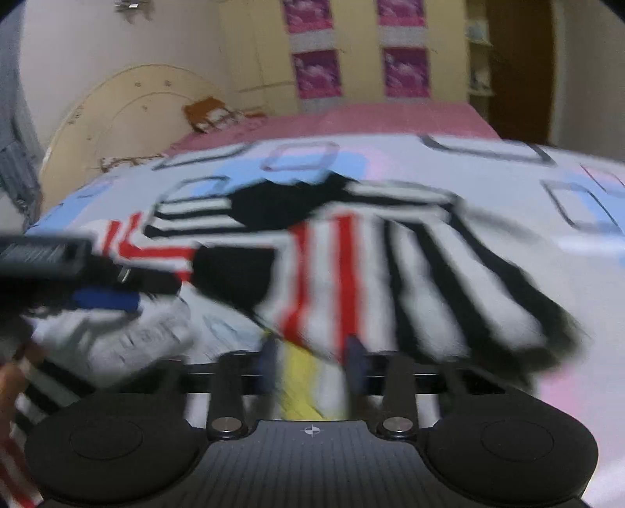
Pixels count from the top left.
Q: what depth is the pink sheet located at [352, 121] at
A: 145.5 centimetres.
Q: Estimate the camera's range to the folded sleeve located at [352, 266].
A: 23.7 centimetres.
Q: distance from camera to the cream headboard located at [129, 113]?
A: 120.9 centimetres.
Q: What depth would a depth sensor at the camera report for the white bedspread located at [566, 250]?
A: 22.5 centimetres.
